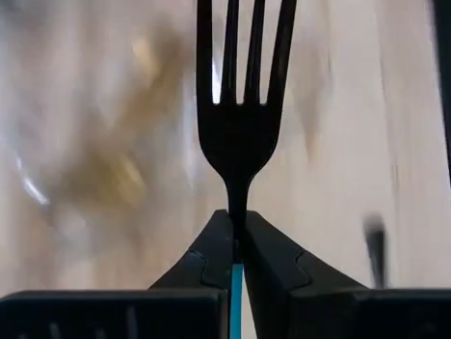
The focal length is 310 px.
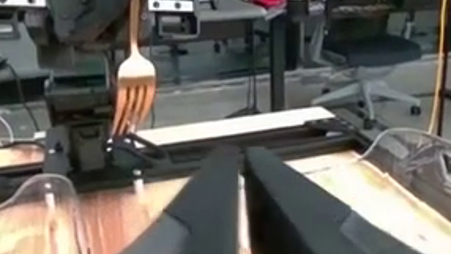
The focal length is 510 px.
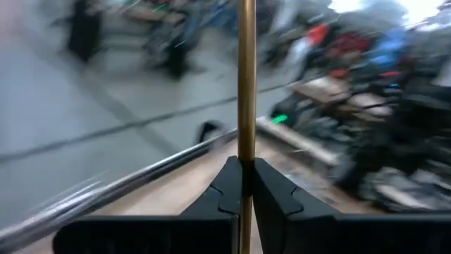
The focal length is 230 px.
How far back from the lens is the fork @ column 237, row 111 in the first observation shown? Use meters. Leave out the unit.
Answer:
0.095
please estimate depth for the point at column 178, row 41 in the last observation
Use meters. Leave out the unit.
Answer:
3.511
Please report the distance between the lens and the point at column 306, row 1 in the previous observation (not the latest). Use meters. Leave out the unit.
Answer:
2.433
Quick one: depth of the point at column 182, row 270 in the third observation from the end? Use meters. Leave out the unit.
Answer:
0.064
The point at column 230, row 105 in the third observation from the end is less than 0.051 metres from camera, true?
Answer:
no
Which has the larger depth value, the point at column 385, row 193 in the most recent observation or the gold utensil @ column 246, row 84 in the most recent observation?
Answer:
point at column 385, row 193 in the most recent observation
